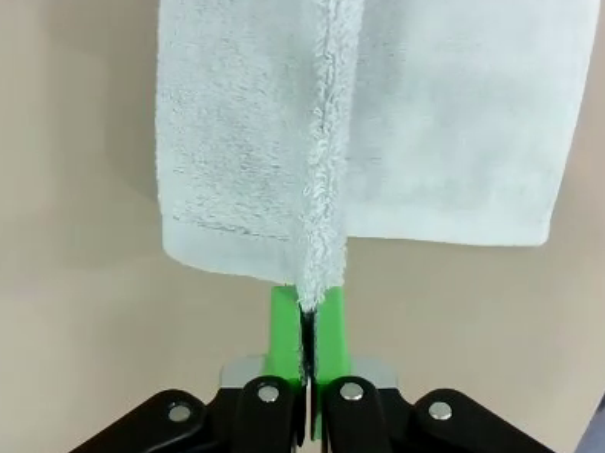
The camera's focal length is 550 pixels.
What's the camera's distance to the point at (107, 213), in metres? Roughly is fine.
0.25 metres
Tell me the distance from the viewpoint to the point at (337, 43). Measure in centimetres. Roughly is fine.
13 centimetres
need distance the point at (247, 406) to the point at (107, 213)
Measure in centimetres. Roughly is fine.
17 centimetres
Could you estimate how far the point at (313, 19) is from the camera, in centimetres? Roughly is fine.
13 centimetres
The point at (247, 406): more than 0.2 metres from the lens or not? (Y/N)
N
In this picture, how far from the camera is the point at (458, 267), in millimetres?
300 millimetres
